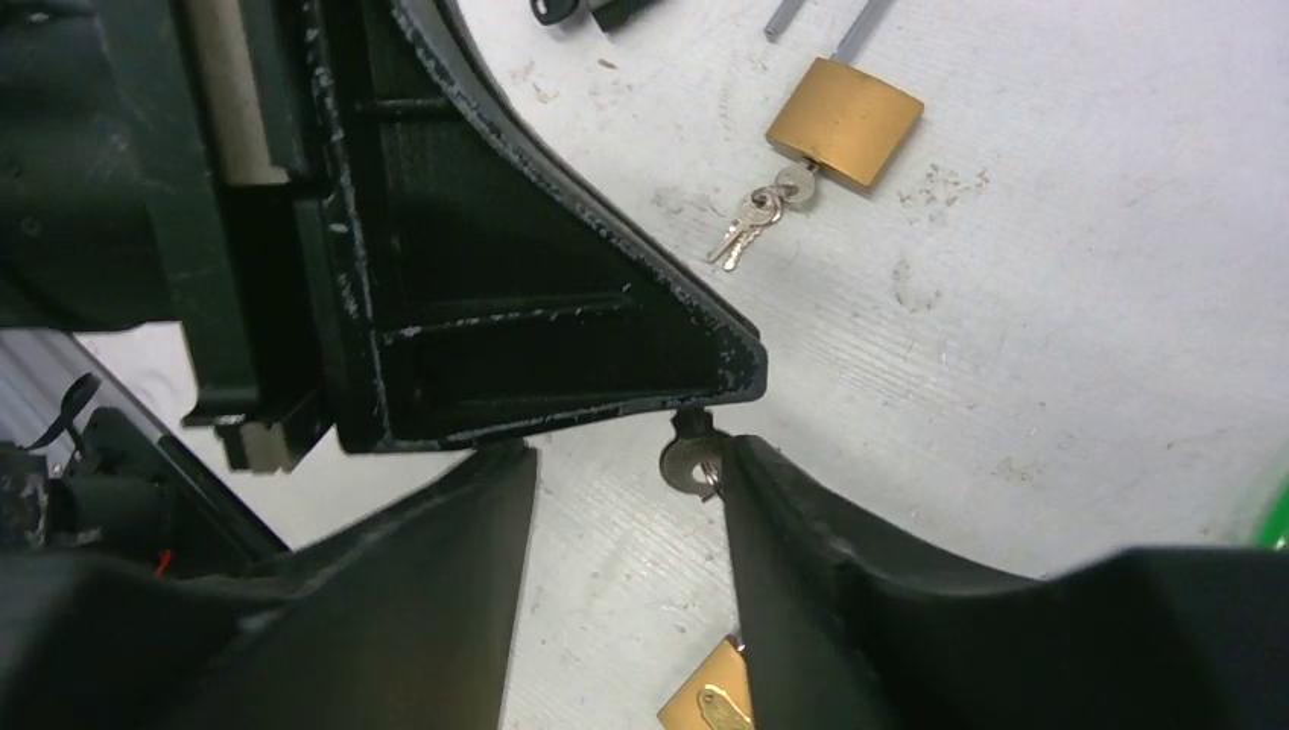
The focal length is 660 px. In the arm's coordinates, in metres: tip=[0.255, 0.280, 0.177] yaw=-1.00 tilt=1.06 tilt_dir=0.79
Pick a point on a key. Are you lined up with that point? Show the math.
Key: pixel (763, 206)
Going straight down, the gripper lands at: (768, 453)
Offset right in the picture ~ 0.002 m
Offset up in the picture ~ 0.120 m
Picture right, in the arm's axes = (cos(yaw), sin(yaw)) = (cos(-1.00), sin(-1.00)) = (0.540, -0.841)
Picture up, in the arm's axes = (-sin(yaw), cos(yaw)) = (0.841, 0.540)
Move = offset right * picture right + offset up * picture up = 0.002 * (0.540, -0.841) + 0.120 * (0.841, 0.540) = (0.102, 0.063) m
Goal = tip + move = (0.255, 0.280) + (0.102, 0.063) = (0.357, 0.343) m
Distance to move = sqrt(0.102**2 + 0.063**2) = 0.120 m
Lined up (within 0.02 m)? 0.120 >= 0.02, so no
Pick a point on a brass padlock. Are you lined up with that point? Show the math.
Brass padlock: pixel (847, 117)
Going straight down, the gripper lands at: (768, 453)
Offset right in the picture ~ 0.045 m
Offset up in the picture ~ 0.151 m
Picture right, in the arm's axes = (cos(yaw), sin(yaw)) = (cos(-1.00), sin(-1.00)) = (0.540, -0.841)
Picture up, in the arm's axes = (-sin(yaw), cos(yaw)) = (0.841, 0.540)
Move = offset right * picture right + offset up * picture up = 0.045 * (0.540, -0.841) + 0.151 * (0.841, 0.540) = (0.151, 0.044) m
Goal = tip + move = (0.255, 0.280) + (0.151, 0.044) = (0.406, 0.324) m
Distance to move = sqrt(0.151**2 + 0.044**2) = 0.157 m
Lined up (within 0.02 m)? 0.157 >= 0.02, so no
